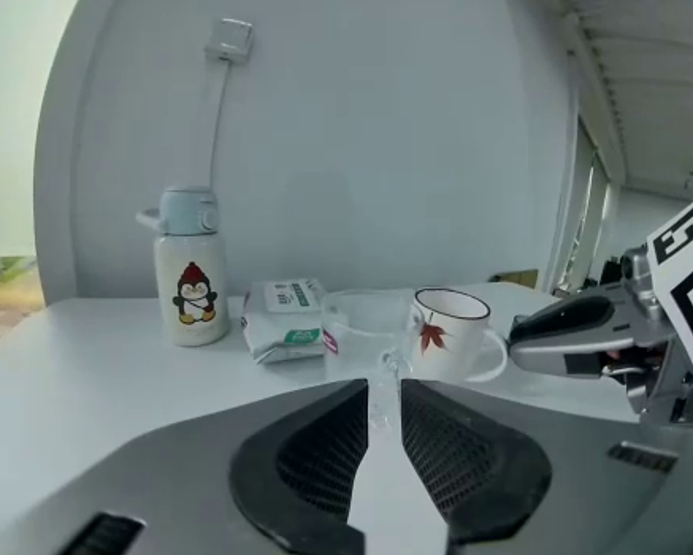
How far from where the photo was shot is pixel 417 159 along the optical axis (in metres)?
0.60

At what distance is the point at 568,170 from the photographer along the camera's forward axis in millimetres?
1089

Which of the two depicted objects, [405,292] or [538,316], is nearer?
[538,316]

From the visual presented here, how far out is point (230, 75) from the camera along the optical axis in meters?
0.37

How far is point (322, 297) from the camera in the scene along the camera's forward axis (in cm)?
31.9

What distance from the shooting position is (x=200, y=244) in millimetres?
242

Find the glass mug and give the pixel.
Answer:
[363, 325]

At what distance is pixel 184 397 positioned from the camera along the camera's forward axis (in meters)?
0.20

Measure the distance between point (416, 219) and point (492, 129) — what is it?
50.3 cm

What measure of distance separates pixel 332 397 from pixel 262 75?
22.74 inches

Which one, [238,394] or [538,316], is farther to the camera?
[238,394]

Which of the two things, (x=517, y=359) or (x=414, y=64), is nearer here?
(x=517, y=359)

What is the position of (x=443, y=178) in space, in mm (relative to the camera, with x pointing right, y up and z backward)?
(291, 304, -657)

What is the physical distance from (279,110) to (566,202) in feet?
5.65

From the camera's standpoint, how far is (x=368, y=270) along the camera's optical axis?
63.6cm

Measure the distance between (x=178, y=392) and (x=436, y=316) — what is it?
0.25 m

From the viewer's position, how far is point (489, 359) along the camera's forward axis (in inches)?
10.87

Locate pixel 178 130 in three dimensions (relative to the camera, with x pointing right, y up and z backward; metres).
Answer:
(-0.326, 0.271, -0.368)
